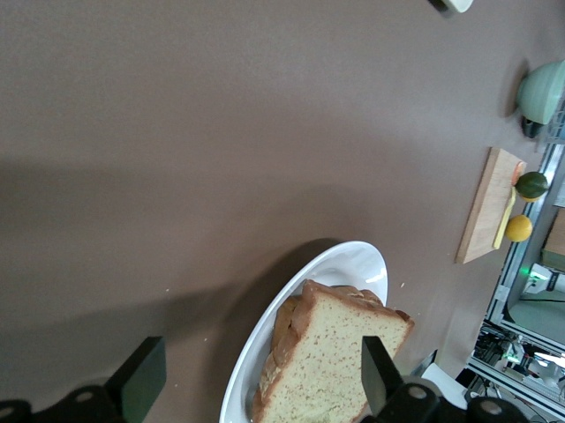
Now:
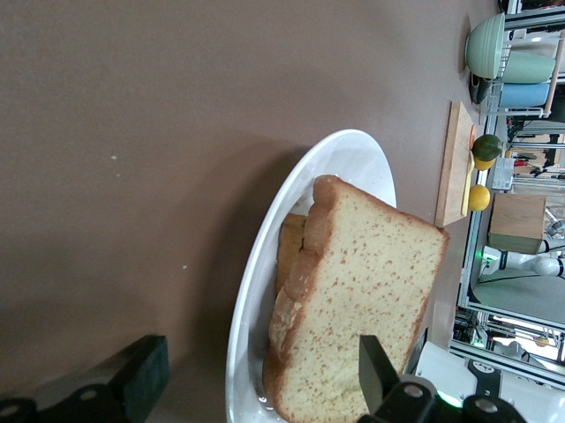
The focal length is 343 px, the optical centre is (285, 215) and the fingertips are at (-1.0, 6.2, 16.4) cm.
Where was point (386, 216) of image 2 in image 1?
[355, 312]
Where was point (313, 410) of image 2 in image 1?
out of view
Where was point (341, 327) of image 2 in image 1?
[309, 385]
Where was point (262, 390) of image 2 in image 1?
[250, 416]
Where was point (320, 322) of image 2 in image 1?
[293, 381]
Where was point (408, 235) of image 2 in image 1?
[374, 324]
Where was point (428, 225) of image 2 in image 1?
[394, 316]
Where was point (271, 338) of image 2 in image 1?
[259, 385]
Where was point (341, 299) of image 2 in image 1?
[311, 367]
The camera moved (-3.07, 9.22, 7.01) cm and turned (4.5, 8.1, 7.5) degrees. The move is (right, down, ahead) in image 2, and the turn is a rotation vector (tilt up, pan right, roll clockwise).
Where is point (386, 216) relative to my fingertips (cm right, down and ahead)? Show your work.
Same point in image 1: (355, 312)
Lens distortion: small
With the camera's turn undone = (355, 312) rotated by (-4.5, -8.1, -7.5) degrees = (321, 332)
Shift in y = 332 - 216 = 116 px
Pixels from centre = 332 - 215 = 117 px
Depth = (focal length * move down - pixels from centre * move ahead) / shift = (343 * 9.22 - 117 * 7.01) / 116 = (3162.46 - 820.17) / 116 = 2342.29 / 116 = 20.2 cm
Right of the camera = (x - centre x) * depth / focal length = (386 - 285) * 20.2 / 343 = 5.9 cm
Down from the camera = (y - centre y) * depth / focal length = (216 - 215) * 20.2 / 343 = 0.1 cm
Offset = (right, down, depth) - fingertips = (5.9, 0.1, 20.2) - (-1.0, 6.2, 16.4) = (6.9, -6.1, 3.8) cm
Between the fingers? no
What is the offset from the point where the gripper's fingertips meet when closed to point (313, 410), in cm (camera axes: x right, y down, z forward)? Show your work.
Same point in image 1: out of view, so can't triangulate
Estimated depth ~ 19.0 cm
Right of the camera = (x - centre x) * depth / focal length = (313 - 285) * 19.0 / 343 = 1.6 cm
Down from the camera = (y - centre y) * depth / focal length = (410 - 215) * 19.0 / 343 = 10.8 cm
Offset = (right, down, depth) - fingertips = (1.6, 10.8, 19.0) - (-1.0, 6.2, 16.4) = (2.6, 4.6, 2.6) cm
Between the fingers? no
